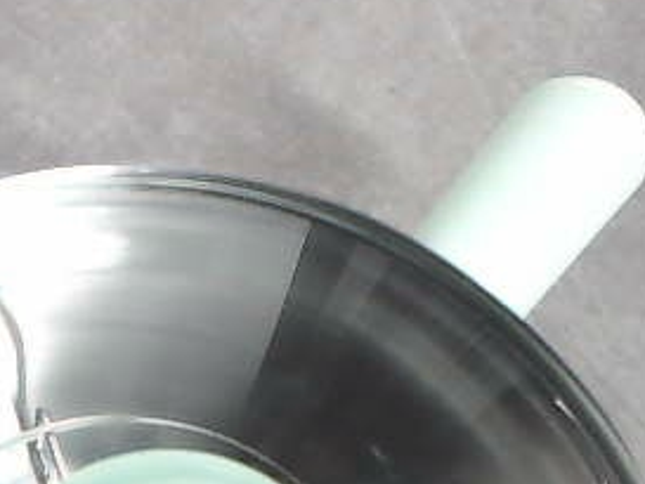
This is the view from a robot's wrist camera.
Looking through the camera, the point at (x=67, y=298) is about 16.6 cm away.
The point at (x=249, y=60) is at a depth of 37.6 cm.
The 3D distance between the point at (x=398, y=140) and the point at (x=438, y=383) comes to 21.3 cm.
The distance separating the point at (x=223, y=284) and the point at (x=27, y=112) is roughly 19.8 cm.
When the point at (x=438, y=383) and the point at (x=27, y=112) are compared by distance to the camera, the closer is the point at (x=438, y=383).
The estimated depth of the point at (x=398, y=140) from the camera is 37.5 cm.
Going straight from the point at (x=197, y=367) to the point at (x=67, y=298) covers 2.4 cm.
